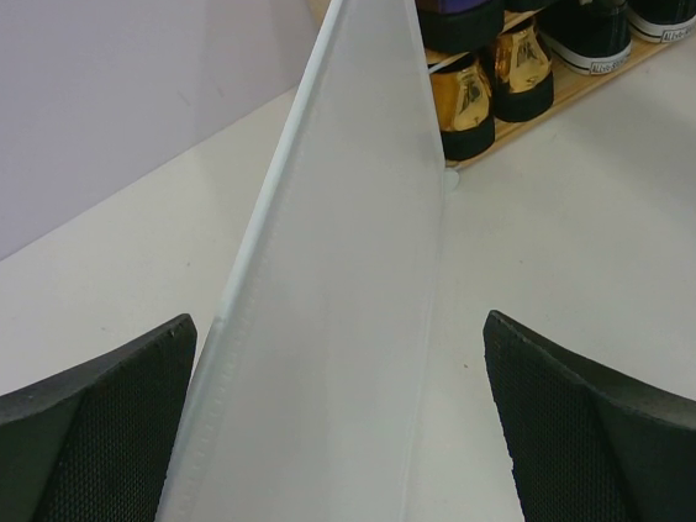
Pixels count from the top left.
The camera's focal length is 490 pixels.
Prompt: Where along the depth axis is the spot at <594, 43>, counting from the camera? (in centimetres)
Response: 52.5

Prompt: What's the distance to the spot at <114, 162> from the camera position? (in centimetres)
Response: 67.7

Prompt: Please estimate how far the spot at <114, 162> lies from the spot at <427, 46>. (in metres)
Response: 0.474

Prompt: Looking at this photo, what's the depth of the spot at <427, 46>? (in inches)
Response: 17.0

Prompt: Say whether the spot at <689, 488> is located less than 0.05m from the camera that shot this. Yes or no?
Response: No

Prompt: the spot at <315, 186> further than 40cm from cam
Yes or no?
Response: No

